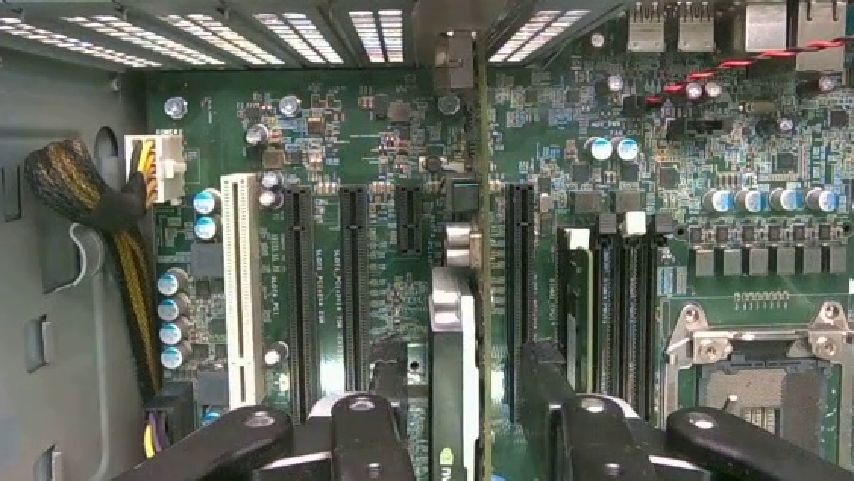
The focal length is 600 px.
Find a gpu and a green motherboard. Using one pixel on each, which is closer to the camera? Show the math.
Gpu: at (455, 392), depth: about 15.2 cm
Green motherboard: at (659, 217), depth: about 21.0 cm
Compare the depths: 15.2 < 21.0
Answer: gpu
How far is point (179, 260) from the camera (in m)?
0.22
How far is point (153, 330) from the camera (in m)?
0.22
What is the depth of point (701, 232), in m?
0.23
